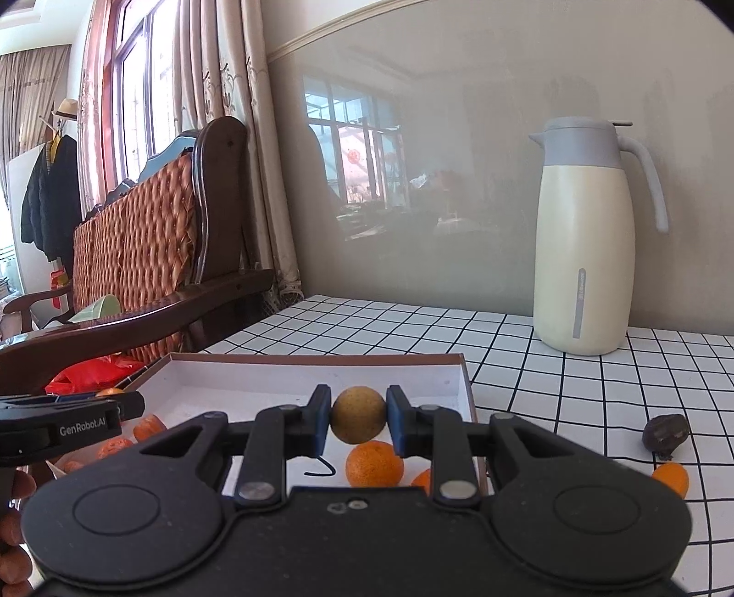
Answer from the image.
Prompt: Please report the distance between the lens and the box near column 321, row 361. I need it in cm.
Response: Approx. 32.1 cm.

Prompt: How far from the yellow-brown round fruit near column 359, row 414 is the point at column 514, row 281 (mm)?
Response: Approx. 440 mm.

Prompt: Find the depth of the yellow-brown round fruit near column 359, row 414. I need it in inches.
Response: Approx. 4.7 in.

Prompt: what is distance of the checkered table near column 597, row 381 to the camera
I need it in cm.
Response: Approx. 28.1 cm.

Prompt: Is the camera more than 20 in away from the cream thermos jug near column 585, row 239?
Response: Nope.

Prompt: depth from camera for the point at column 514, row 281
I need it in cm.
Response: Approx. 48.2 cm.

